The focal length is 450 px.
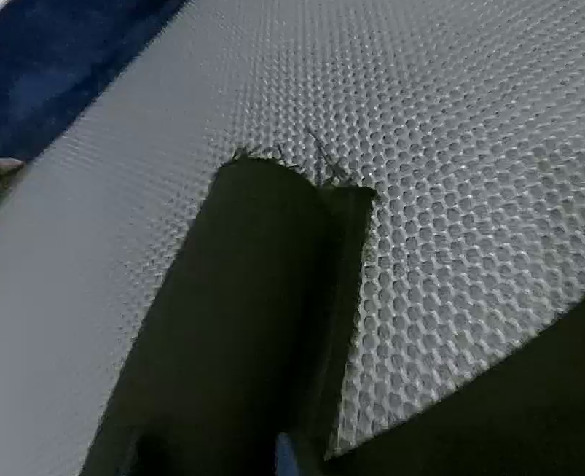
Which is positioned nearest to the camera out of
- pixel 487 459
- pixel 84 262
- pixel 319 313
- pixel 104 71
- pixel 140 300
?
pixel 487 459

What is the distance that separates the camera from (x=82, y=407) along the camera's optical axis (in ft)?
0.634

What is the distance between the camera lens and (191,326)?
125mm

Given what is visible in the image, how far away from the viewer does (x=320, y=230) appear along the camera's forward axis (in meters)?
0.157

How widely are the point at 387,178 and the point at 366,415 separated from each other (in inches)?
3.30

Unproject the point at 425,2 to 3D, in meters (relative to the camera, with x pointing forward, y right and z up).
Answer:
(0.195, 0.070, 0.118)

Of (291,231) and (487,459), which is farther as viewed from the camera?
(291,231)

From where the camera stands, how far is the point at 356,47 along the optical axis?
20.3 centimetres

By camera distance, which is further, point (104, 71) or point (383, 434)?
point (104, 71)

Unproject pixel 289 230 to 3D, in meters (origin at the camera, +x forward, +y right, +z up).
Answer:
(0.148, -0.001, 0.002)

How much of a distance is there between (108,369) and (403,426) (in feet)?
0.468

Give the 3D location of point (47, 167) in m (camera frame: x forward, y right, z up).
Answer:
(0.333, -0.198, 0.066)

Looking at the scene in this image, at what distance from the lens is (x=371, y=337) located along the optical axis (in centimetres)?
14.0

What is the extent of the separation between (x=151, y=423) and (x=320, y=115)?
0.145 metres

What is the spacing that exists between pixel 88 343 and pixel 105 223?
0.074 meters

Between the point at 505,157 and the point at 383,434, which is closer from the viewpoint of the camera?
the point at 383,434

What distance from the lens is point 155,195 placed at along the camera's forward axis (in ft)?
0.759

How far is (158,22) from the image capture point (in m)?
0.318

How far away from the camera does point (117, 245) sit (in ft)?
0.758

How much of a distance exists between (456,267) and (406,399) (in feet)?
0.143

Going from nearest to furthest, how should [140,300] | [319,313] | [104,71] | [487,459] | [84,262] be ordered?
[487,459], [319,313], [140,300], [84,262], [104,71]

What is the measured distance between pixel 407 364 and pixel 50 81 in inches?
13.09

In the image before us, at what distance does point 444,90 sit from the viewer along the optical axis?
16.8 centimetres
